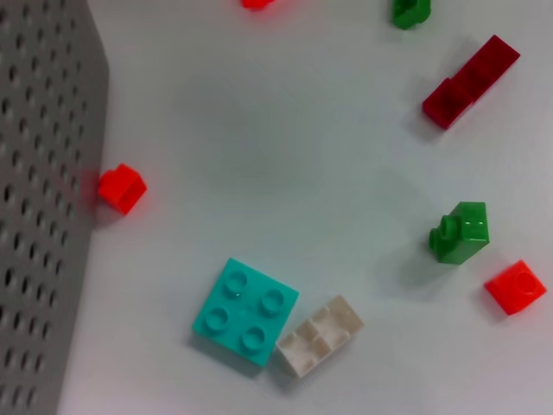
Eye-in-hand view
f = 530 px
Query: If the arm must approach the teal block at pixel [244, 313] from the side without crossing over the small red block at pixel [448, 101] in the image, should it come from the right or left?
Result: left
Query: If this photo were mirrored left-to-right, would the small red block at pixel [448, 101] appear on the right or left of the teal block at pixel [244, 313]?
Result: left
